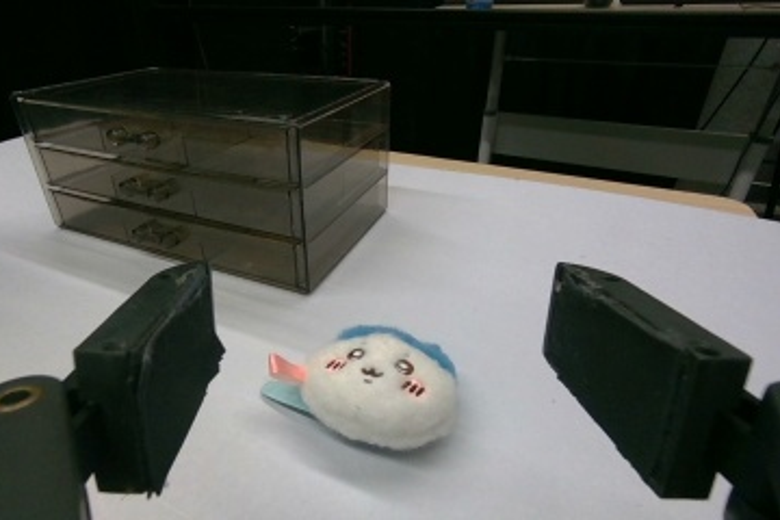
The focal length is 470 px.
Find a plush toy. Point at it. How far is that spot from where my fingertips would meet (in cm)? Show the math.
Where the fingertips would meet: at (376, 295), depth ≈ 11.2 cm
Plush toy: at (373, 384), depth ≈ 18.1 cm
Ahead = object depth - fingertip depth = 18.1 - 11.2 = 6.9 cm
Right of the fingertips ≈ 0.5 cm
Down from the fingertips ≈ 3.9 cm
Distance = √(ahead² + right² + down²) = √(6.9² + 0.5² + 3.9²) = 7.9 cm
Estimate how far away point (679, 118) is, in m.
1.587
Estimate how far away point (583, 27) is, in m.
0.906
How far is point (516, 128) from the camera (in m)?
1.610
